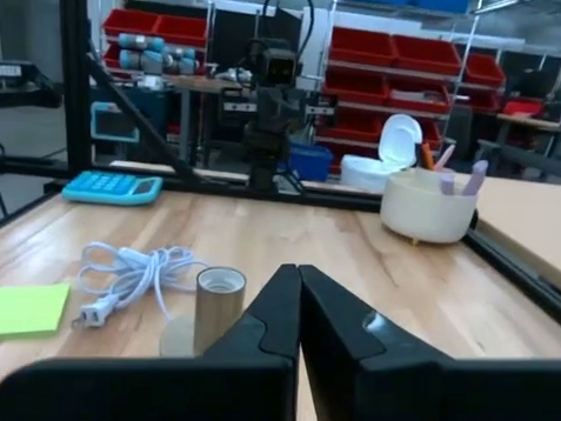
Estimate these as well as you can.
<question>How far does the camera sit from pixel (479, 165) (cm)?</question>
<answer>Roughly 55.1 centimeters</answer>
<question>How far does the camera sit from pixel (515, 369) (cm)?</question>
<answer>Roughly 3.5 centimeters</answer>
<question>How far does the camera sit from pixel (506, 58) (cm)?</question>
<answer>Roughly 356.9 centimeters</answer>
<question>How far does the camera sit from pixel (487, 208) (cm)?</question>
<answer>Roughly 79.0 centimeters</answer>
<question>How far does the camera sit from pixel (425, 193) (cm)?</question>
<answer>Roughly 56.8 centimeters</answer>
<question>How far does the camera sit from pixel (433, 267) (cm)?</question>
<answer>Roughly 53.5 centimeters</answer>
